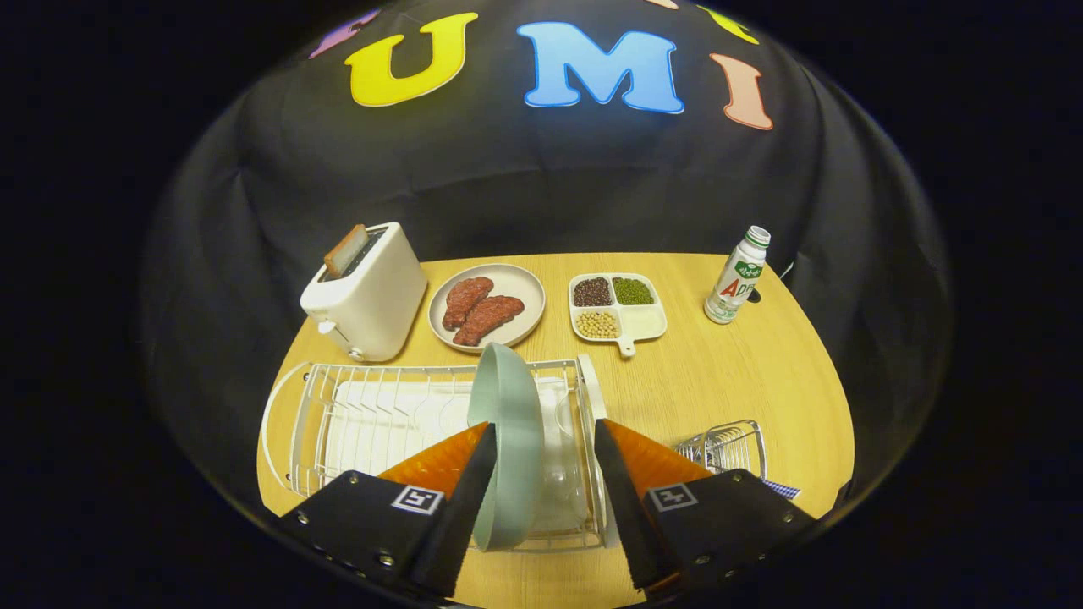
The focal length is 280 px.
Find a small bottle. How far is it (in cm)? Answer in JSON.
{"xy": [742, 269], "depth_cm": 33.1}
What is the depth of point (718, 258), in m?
0.573
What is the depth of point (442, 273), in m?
0.564
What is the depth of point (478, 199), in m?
0.552
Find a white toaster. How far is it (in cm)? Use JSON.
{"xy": [359, 305], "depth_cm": 31.8}
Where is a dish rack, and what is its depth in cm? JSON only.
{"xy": [389, 408], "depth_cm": 33.3}
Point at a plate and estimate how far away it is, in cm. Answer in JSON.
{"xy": [517, 284], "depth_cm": 50.2}
